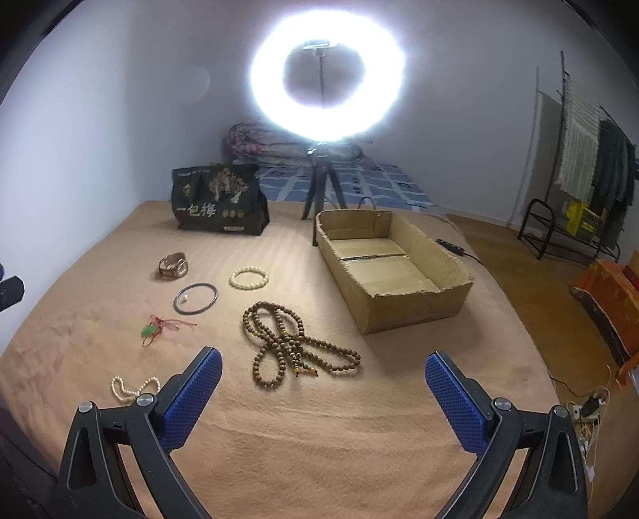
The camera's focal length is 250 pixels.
At which pixel can you see the tan blanket, and how far away, in centimetres?
Answer: x=320, y=439, 18.7 centimeters
